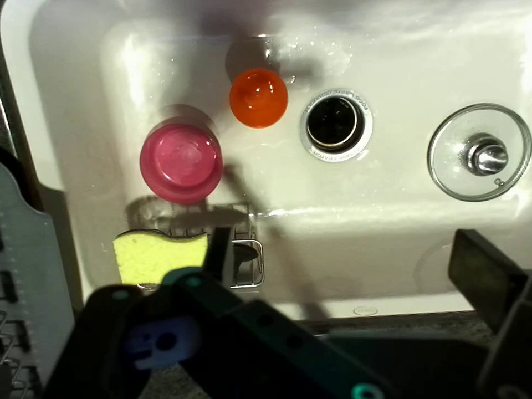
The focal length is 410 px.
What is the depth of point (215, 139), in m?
0.629
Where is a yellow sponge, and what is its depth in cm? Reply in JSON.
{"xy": [151, 254], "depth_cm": 50.2}
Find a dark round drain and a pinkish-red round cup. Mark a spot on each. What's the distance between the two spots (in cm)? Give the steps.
Dark round drain: pixel (335, 121), depth ≈ 62.8 cm
Pinkish-red round cup: pixel (180, 154), depth ≈ 63.1 cm
Difference across the image ≈ 24.6 cm
Depth difference = 63.1 - 62.8 = 0.3 cm
Straight-line distance = sqrt(difference across the image^2 + depth difference^2) = sqrt(24.6^2 + 0.3^2) = 24.6 cm
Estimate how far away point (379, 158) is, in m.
0.644
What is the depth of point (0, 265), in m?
0.419
